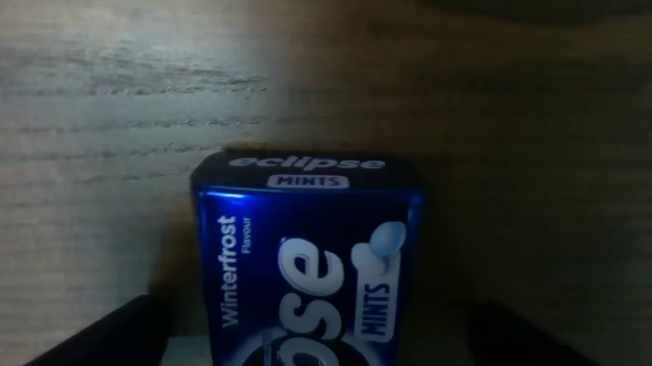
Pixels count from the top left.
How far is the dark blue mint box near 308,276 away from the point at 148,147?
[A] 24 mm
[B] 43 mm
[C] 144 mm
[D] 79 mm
[B]
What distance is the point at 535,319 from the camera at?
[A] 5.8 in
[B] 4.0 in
[B]
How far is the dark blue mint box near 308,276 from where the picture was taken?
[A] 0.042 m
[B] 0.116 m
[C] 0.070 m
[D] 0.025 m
[C]
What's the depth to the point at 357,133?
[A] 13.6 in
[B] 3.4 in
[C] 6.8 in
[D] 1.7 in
[B]
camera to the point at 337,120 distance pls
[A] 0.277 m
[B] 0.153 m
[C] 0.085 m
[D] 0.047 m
[C]
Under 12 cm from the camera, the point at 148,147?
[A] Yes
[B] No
[A]
